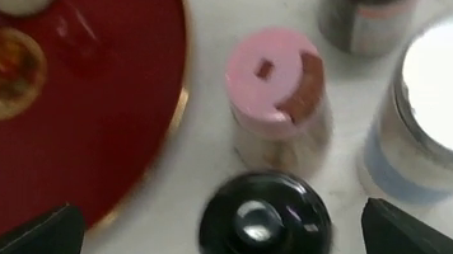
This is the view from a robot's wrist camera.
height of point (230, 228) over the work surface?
~12.4 cm.
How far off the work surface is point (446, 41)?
~15.0 cm.
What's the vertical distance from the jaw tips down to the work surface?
~17.4 cm.
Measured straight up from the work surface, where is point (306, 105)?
~10.6 cm.
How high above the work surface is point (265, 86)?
~11.0 cm.
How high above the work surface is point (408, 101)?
~14.9 cm.
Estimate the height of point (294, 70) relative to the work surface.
~11.0 cm.
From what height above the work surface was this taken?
~32.1 cm.
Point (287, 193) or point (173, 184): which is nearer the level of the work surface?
Point (173, 184).
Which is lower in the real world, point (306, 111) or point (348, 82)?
Point (348, 82).
